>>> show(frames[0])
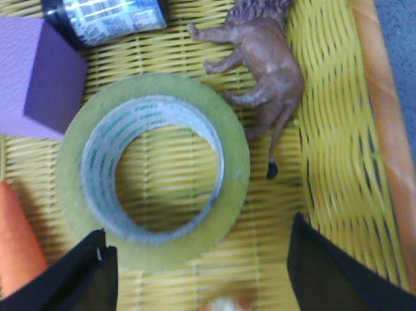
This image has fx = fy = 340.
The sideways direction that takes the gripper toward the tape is left.
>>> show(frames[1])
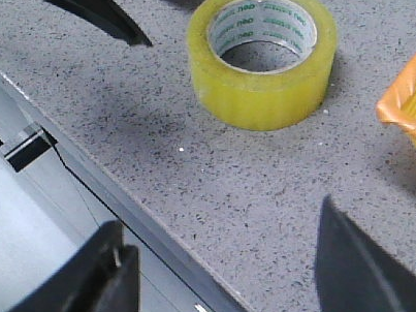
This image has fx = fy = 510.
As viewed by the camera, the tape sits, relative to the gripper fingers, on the right.
